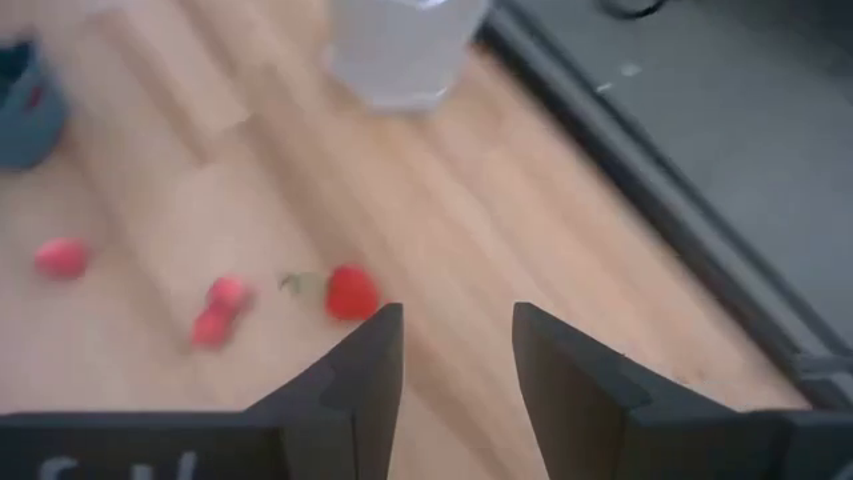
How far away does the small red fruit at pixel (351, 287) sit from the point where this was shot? 31.5 cm
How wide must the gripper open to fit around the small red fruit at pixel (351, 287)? 3.7 cm
